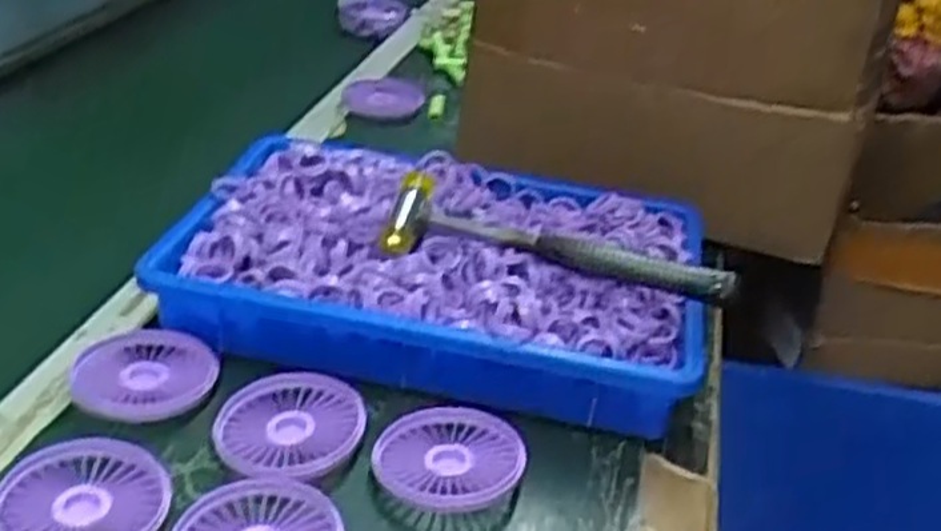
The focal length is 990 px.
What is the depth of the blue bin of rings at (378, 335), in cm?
72.3
